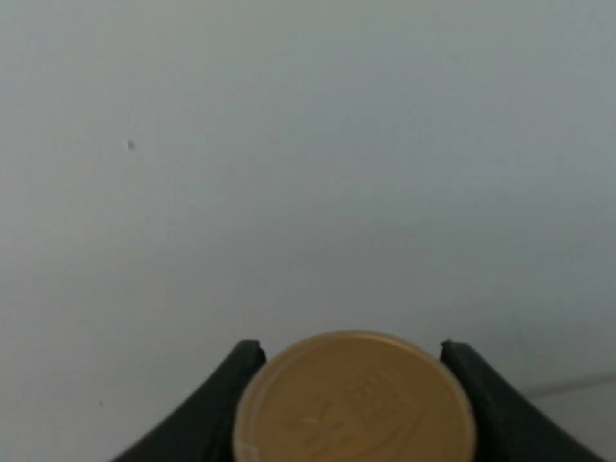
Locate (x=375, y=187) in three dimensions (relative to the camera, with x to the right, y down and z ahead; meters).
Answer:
(0.027, -0.018, 0.233)

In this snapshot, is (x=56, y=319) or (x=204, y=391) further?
(x=56, y=319)

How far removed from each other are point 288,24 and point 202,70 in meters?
0.03

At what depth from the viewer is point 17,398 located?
269mm

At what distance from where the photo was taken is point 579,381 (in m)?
0.34

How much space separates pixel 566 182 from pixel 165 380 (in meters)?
0.21

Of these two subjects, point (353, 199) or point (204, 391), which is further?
point (353, 199)

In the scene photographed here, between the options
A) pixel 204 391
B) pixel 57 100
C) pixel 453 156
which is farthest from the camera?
pixel 453 156

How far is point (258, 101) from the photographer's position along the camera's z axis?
0.668 feet

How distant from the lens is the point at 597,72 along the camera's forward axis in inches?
8.65

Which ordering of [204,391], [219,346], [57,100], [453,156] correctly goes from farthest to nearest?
[219,346] > [453,156] > [57,100] > [204,391]

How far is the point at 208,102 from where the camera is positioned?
0.658ft

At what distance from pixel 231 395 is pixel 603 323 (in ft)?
0.95

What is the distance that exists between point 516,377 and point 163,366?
0.20m

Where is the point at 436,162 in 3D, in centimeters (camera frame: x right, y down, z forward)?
(5.2, -2.8, 23.1)

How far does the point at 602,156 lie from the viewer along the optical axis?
0.24 m

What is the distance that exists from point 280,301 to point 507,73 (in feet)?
0.44

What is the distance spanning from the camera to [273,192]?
0.742 ft

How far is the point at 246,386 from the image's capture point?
9.4cm

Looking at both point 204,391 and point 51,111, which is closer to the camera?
point 204,391

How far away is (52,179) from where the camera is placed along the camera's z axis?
208 mm

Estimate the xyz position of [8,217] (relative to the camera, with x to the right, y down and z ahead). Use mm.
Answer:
(-106, -5, 214)

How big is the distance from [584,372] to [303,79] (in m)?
0.26
